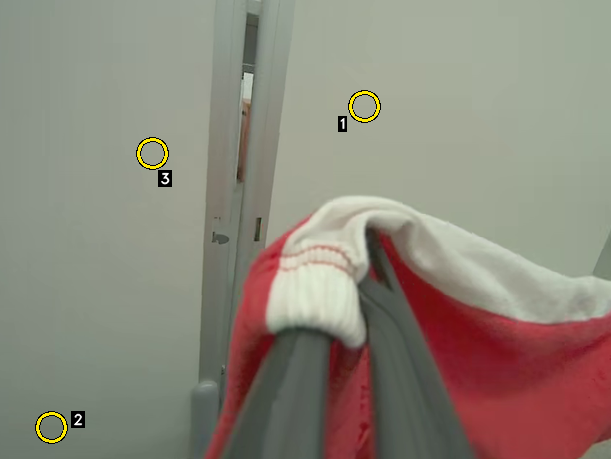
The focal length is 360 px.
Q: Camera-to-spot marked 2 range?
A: 0.499 m
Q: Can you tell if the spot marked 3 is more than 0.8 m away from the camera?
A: Nope
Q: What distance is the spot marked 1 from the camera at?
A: 0.482 m
